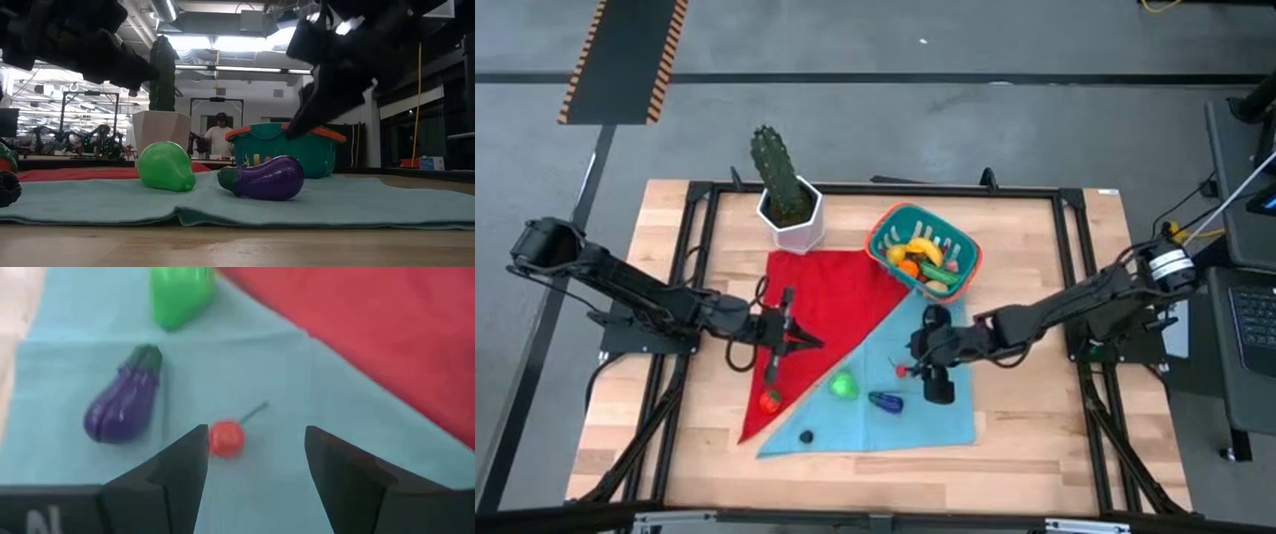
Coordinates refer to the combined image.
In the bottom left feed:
- From the fingertips, how far forward (along the gripper axis) is the small red cherry at (226, 438)? Answer in centimeters. Format: JSON
- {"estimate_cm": 3.6}
- How far must the arm move sideways so the gripper is aligned with the green pear at (180, 293)? Answer in centimeters. Format: JSON Positive means right.
- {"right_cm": -5.3}
- how much do we translate the arm in the plane perpendicular to the gripper's axis to target the purple eggplant at (124, 397)
Answer in centimeters. Format: JSON Positive means right and up.
- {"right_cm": -8.0, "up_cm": 0.4}
- would 5.5 centimeters of forward travel leave the gripper short of the purple eggplant at (124, 397)
Format: JSON
- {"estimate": false}
- how far ahead along the gripper direction is the green pear at (180, 293)
Answer in centimeters. Format: JSON
- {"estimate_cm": 10.0}
- What's the lateral misalignment of the small red cherry at (226, 438) relative to the jaws? Answer in centimeters. Format: JSON Count right as positive.
- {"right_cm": -1.7}
